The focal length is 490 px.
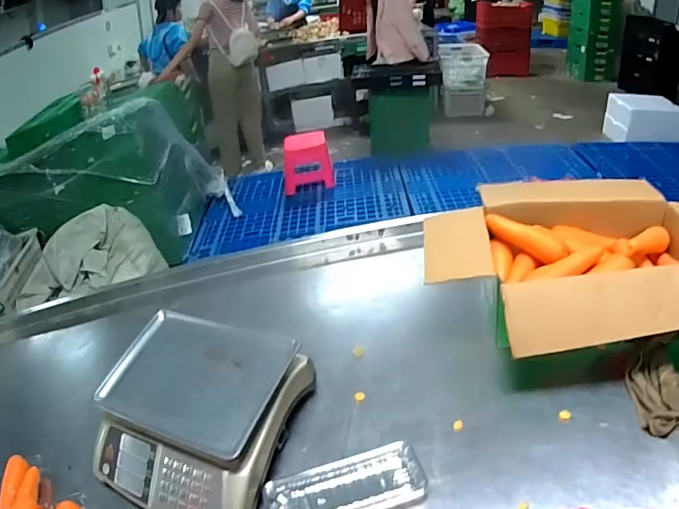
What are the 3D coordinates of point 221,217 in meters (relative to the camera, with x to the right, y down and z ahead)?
(-0.685, -0.218, 2.775)

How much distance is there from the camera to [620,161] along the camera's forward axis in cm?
294.2

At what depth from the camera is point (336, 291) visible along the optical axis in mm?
1102

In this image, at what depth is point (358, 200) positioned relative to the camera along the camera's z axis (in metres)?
2.748

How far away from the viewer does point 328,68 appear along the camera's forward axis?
3.983 meters

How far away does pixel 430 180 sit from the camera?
2.834 m

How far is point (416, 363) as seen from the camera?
2.865 ft

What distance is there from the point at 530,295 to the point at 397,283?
1.276 feet

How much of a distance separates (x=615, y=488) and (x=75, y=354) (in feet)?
3.811

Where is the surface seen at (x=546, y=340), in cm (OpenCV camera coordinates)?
(32.5, 13.6, 72.3)

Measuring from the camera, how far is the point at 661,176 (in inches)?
104.03

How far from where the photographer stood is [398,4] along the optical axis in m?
3.040

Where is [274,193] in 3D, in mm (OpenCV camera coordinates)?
(-401, -364, 2958)

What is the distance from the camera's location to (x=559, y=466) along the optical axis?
2.086 ft

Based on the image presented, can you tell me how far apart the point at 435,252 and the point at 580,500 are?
0.505 m
